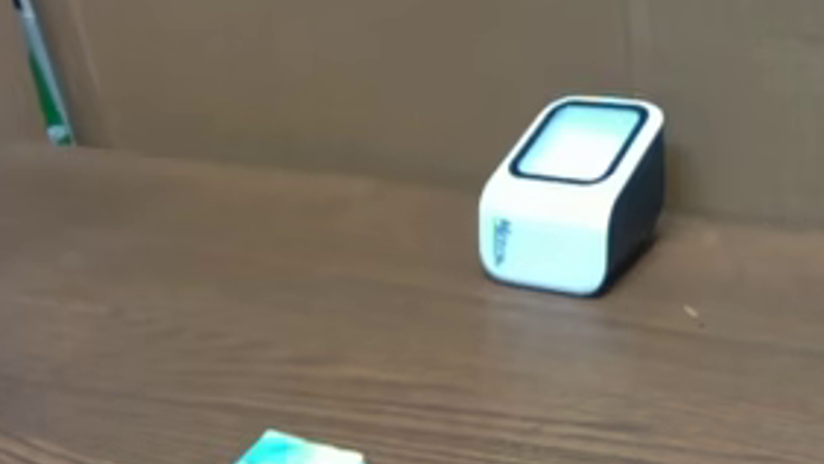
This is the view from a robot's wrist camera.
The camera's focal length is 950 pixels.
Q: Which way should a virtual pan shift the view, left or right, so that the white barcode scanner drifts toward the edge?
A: Left.
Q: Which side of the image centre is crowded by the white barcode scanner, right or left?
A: Right.
